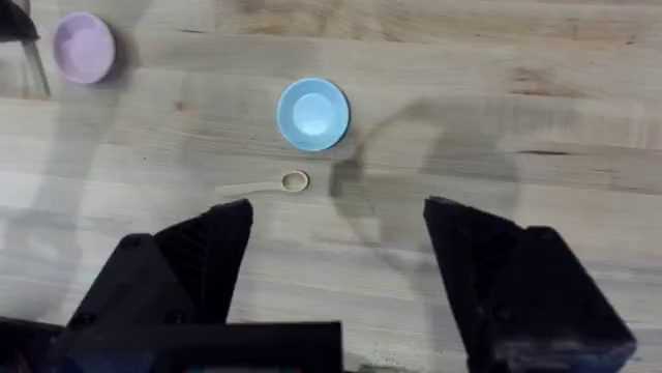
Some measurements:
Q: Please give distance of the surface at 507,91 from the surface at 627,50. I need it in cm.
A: It's about 11.8 centimeters.
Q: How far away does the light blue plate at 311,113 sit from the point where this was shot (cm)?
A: It's roughly 41.6 centimeters from the lens.
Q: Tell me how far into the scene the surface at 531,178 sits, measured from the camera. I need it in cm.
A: Somewhere near 40.1 centimeters.
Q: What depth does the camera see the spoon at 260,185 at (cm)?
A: 43.7 centimeters.
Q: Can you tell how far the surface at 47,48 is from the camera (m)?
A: Estimated at 0.450 meters.
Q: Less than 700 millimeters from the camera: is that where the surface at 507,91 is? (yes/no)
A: Yes
